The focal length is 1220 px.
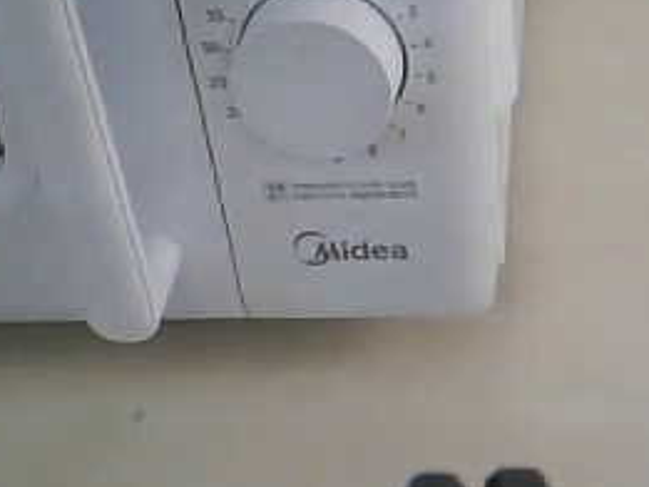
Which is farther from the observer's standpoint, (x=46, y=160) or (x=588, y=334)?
(x=588, y=334)

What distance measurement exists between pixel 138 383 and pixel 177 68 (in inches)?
4.45

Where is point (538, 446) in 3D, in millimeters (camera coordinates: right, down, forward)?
(63, 60, 358)

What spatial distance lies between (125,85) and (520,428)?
15.3 cm

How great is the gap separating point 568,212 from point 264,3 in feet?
0.57

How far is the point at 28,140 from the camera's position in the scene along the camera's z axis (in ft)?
1.11

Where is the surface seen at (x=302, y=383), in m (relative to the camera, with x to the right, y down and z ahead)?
(-0.007, 0.045, 0.396)

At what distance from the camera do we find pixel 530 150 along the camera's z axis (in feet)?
1.62

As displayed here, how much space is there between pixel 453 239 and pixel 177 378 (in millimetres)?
104

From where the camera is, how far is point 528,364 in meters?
0.39

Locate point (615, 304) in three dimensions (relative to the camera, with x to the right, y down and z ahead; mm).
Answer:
(98, 21, 407)

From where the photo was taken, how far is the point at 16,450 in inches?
15.34

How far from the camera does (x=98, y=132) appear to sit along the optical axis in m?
0.34

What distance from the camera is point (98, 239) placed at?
0.35 metres

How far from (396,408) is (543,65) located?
231 mm

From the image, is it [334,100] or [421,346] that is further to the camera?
[421,346]

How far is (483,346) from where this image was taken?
399 mm

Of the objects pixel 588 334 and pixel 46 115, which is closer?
pixel 46 115

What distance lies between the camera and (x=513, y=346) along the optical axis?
397mm

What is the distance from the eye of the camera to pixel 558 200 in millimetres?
462

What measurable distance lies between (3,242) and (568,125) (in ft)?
0.78
